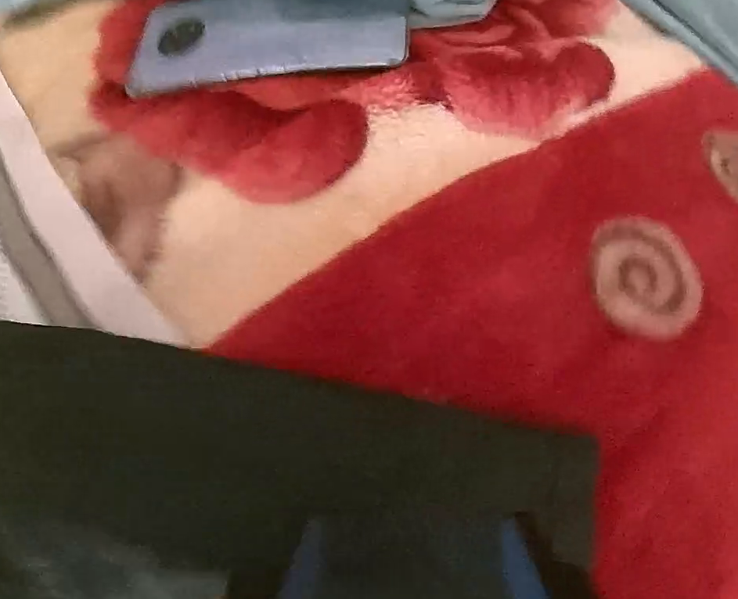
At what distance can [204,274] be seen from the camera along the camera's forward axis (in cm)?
14.6

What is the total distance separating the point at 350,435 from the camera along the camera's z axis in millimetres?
122

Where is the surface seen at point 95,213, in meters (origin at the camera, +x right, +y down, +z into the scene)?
(-0.096, -0.035, 0.150)

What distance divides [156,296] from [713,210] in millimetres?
216

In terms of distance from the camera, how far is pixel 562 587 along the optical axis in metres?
0.077

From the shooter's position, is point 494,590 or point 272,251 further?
point 272,251

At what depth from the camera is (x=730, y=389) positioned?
14.2 cm

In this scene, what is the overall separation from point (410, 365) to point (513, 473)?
0.043 meters

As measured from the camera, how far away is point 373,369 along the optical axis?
141 mm

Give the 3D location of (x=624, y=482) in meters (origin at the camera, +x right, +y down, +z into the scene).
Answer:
(0.083, 0.056, 0.133)

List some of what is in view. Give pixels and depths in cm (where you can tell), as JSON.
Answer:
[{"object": "red floral blanket", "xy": [689, 417], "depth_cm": 14.0}, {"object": "blue phone", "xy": [275, 45]}]

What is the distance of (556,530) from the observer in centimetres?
11.6

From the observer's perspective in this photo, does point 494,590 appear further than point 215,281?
No

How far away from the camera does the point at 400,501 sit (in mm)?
116

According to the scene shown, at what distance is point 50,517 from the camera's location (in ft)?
0.342

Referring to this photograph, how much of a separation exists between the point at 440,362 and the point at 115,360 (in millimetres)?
96

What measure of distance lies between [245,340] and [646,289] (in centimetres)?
13.7
